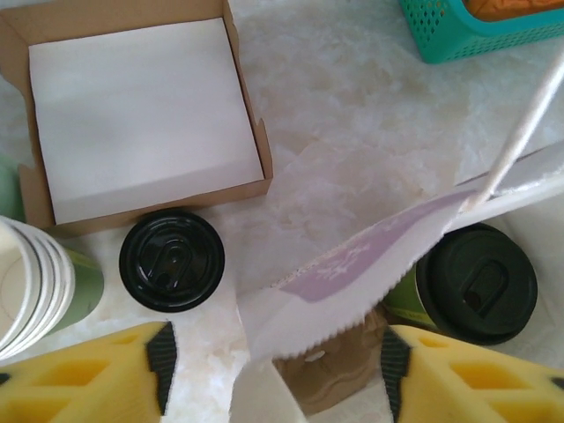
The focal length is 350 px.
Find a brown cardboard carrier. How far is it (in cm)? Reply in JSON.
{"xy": [62, 19], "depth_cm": 33.5}
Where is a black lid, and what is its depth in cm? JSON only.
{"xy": [171, 256], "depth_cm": 31.6}
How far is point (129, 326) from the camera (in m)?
0.32
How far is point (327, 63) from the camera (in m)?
0.40
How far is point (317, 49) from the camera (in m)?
0.40
